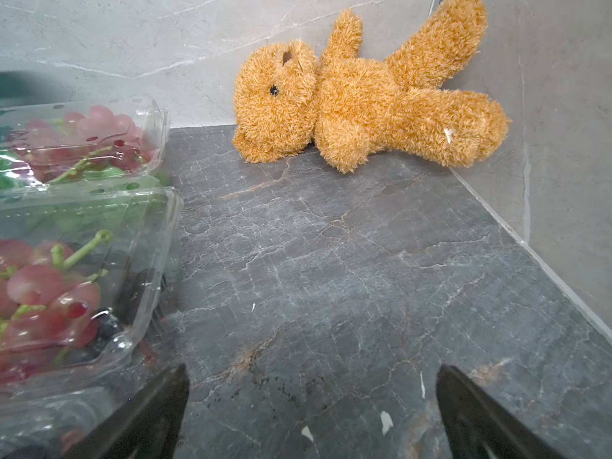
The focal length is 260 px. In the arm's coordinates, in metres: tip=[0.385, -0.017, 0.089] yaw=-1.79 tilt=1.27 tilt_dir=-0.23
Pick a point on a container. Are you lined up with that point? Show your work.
Container: at (51, 144)
Spot straight below the gripper: (311, 428)
Gap right in the image ≈ -0.212 m
Gap up in the image ≈ 0.156 m
Image right, in the arm's axes = (cos(yaw), sin(yaw)) = (cos(-1.79), sin(-1.79)) = (-0.217, -0.976)
Image up, in the arm's axes = (-sin(yaw), cos(yaw)) = (0.976, -0.217)
Move = gap right × image right + gap up × image up = -0.212 × (-0.217, -0.976) + 0.156 × (0.976, -0.217) = (0.198, 0.173) m
Goal = tip + move = (0.385, -0.017) + (0.198, 0.173) = (0.583, 0.156) m
Length of the move = √(0.198² + 0.173²) = 0.263 m
Lined up (within 0.02 m)? 0.263 ≥ 0.02, so no
